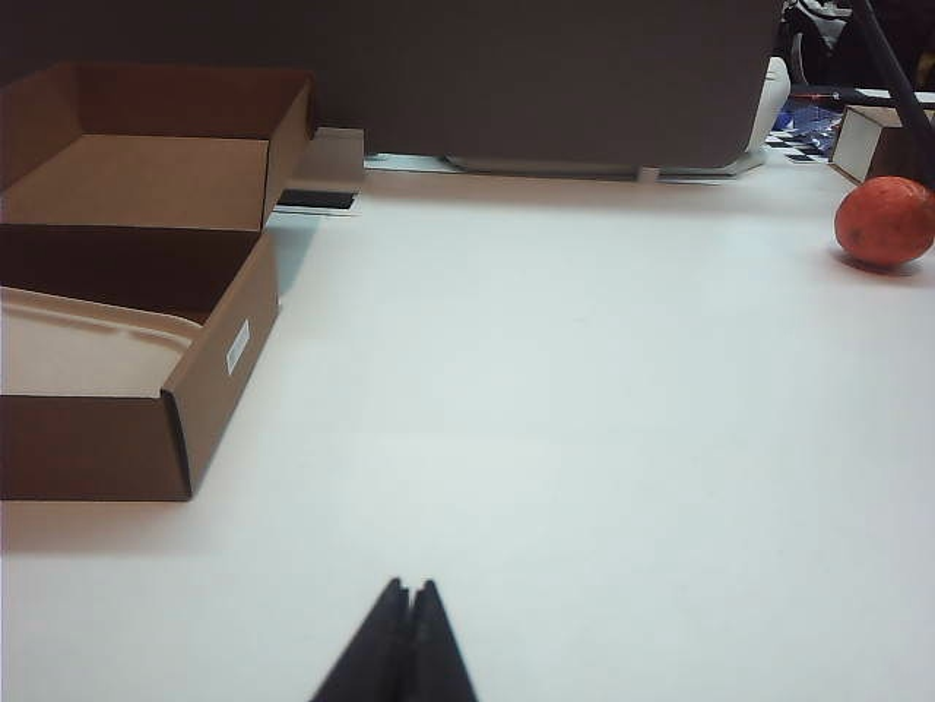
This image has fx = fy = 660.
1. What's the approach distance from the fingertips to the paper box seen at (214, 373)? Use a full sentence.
The forward offset of the paper box seen at (214, 373) from the gripper's fingertips along the tool axis is 21.2 cm.
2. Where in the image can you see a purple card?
I'd need a view that shows the purple card, and this one doesn't.
